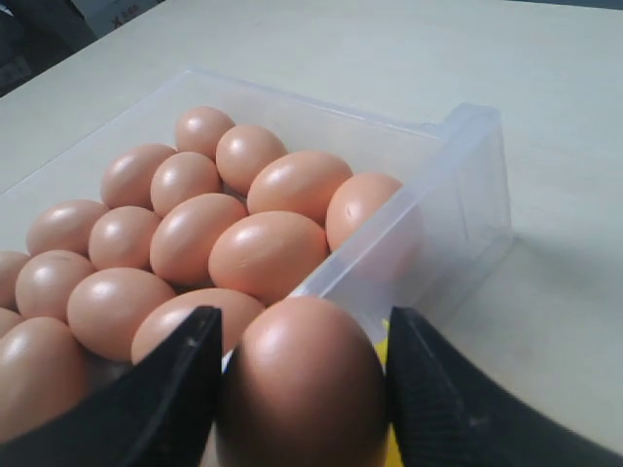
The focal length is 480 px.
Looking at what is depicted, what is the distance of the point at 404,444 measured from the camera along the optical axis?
0.105 metres

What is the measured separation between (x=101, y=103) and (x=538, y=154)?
1.498ft

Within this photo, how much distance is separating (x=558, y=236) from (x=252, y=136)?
0.172m

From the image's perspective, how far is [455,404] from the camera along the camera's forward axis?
77 millimetres

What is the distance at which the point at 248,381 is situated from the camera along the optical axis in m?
0.100

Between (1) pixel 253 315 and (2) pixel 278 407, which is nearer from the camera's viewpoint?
(2) pixel 278 407

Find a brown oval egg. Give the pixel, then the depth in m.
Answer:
(302,380), 0.097 m

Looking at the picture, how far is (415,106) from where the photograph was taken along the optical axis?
0.343m

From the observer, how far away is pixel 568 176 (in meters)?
0.253

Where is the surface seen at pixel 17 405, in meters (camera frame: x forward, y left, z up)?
(0.200, 0.121, -0.079)

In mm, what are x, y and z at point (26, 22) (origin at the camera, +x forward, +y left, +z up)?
(1655, 969, 653)

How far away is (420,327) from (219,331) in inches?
1.81

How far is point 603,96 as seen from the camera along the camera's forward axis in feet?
0.946

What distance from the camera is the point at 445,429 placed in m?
0.080

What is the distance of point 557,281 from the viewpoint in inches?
8.36

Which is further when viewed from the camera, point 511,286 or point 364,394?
point 511,286

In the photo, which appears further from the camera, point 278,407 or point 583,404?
point 583,404

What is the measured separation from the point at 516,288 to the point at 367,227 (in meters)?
0.087
